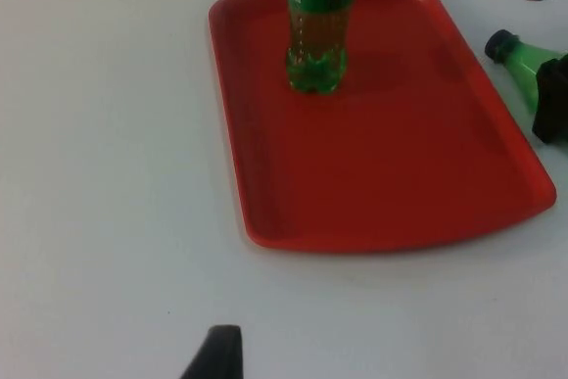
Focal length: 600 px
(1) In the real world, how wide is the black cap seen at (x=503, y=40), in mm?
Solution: about 24mm
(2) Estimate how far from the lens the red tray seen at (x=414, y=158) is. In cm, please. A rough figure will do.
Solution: about 53cm
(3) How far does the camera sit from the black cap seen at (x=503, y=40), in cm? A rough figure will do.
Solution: about 58cm
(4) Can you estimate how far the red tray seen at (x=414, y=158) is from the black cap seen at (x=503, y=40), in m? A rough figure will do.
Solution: about 0.16m
